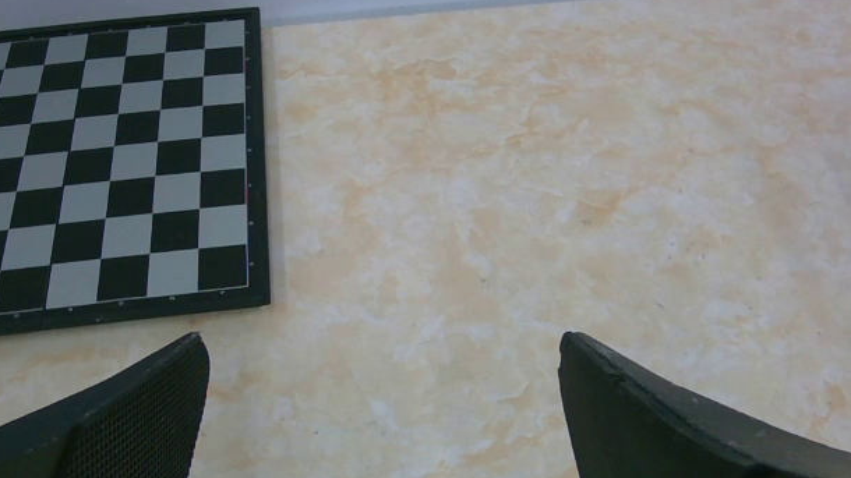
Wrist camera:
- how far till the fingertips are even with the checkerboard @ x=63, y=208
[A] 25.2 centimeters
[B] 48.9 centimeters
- [A]
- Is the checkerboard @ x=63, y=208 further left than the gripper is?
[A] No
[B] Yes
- [B]
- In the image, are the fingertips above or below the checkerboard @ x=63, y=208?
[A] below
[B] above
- [A]
